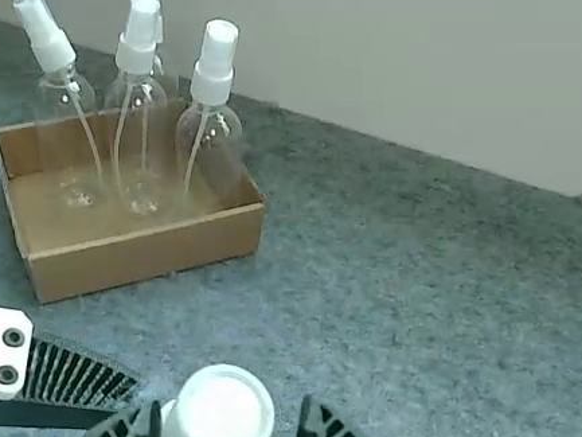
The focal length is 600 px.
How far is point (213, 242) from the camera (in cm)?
39.0
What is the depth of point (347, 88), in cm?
50.9
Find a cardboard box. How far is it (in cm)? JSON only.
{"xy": [73, 257], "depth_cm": 35.7}
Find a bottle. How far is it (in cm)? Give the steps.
Location: (66, 96)
Edges: (47, 6), (80, 208)
Size in the image = sqrt((80 - 47)**2 + (208 - 6)**2) = 205 px
Actual size ~ 13.7 cm
Depth = focal length * actual size / size in the image = 600 * 13.7 / 205 = 40.1 cm
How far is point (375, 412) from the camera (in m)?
0.33
